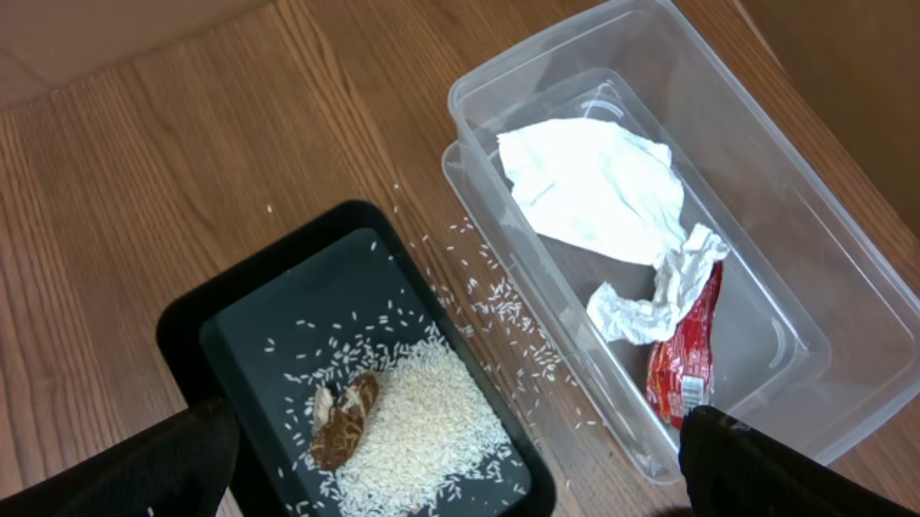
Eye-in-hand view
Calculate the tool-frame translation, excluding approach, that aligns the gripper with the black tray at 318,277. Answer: Left by 118 mm and down by 110 mm
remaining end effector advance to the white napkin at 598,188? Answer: 307 mm
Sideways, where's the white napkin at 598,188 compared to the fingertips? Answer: Right by 114 mm
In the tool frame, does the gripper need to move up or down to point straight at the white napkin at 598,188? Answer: Down
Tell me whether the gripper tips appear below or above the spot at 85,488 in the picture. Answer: Above
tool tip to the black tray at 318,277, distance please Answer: 313 mm
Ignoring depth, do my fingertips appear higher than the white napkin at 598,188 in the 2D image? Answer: No
